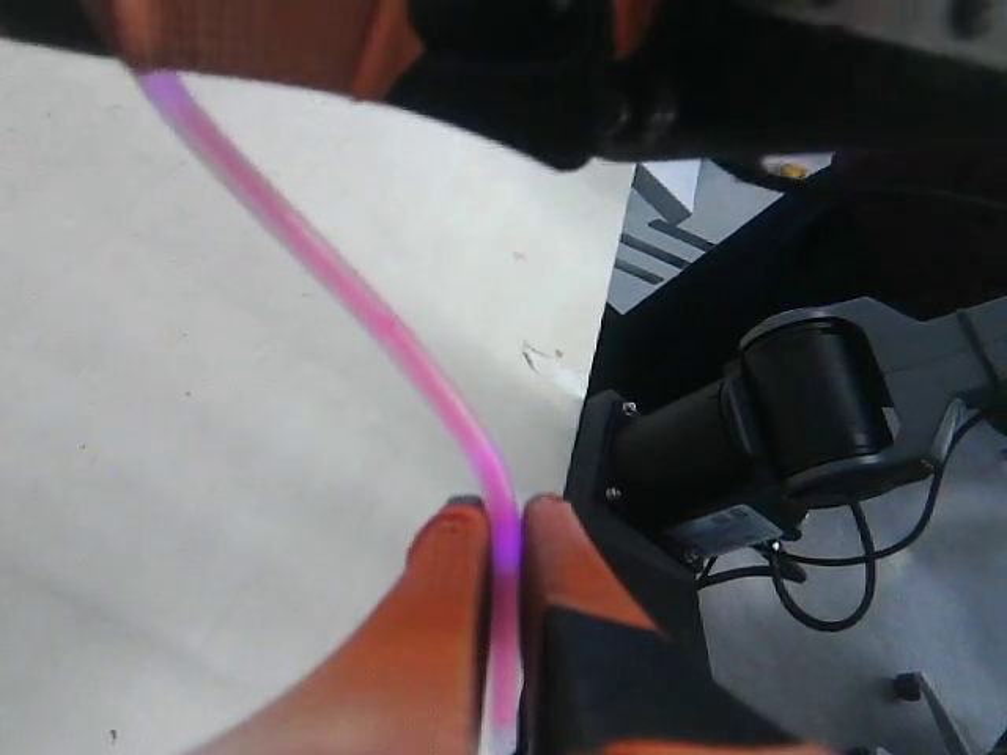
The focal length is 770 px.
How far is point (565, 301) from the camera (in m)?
0.582
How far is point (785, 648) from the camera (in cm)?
207.0
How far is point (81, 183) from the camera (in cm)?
37.5
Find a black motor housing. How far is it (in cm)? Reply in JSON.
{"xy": [789, 427], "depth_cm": 39.4}
